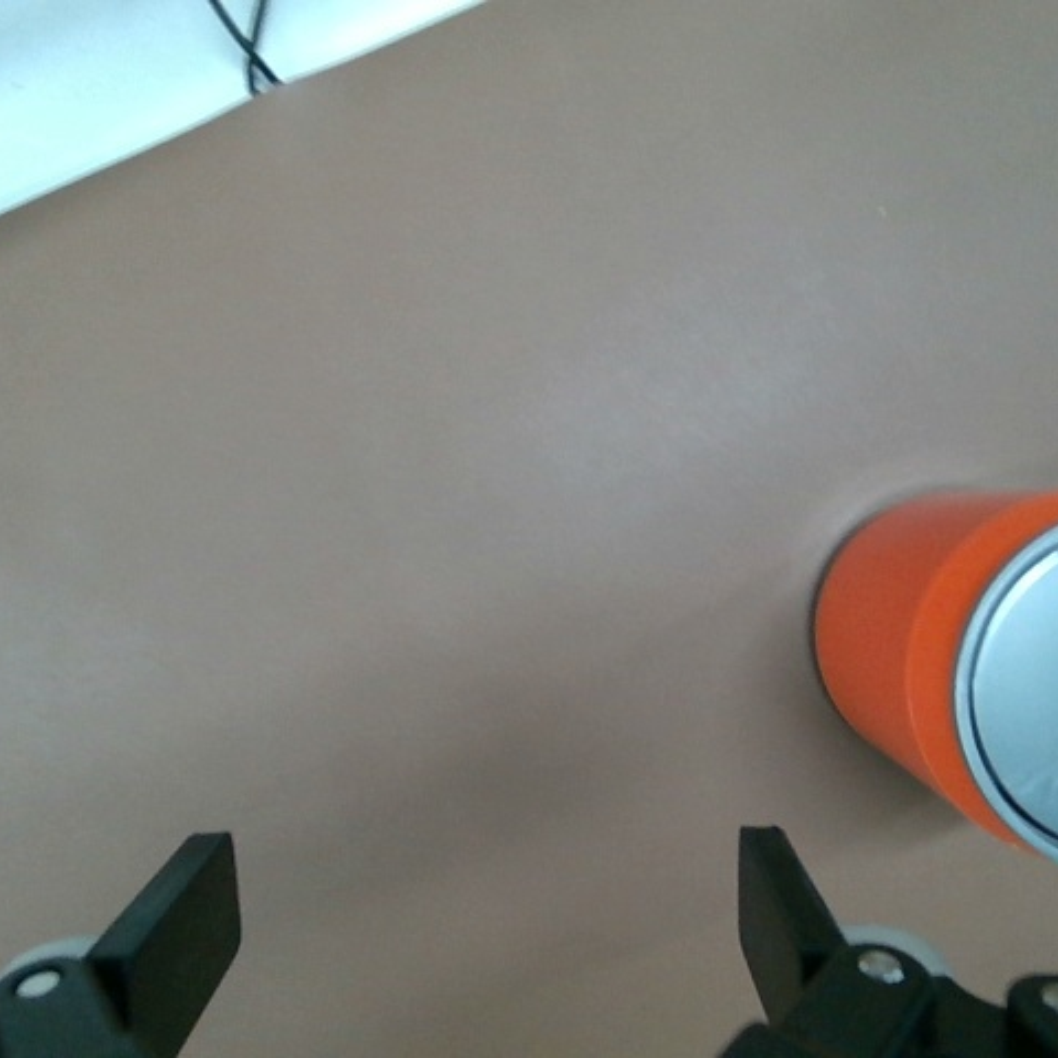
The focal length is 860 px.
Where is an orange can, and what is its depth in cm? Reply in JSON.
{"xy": [1012, 640], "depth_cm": 37.1}
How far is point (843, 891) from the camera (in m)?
0.585
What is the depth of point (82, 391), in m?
0.593
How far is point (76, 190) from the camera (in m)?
0.588
